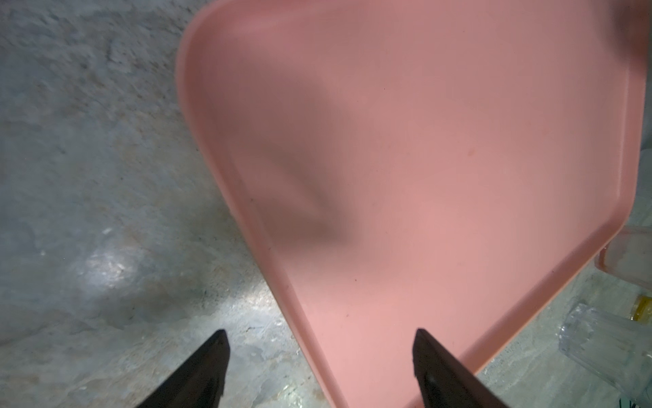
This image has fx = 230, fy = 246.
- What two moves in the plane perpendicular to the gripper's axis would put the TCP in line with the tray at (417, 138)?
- right 2.2 in, up 2.4 in
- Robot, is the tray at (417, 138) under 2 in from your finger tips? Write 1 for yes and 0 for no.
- 0
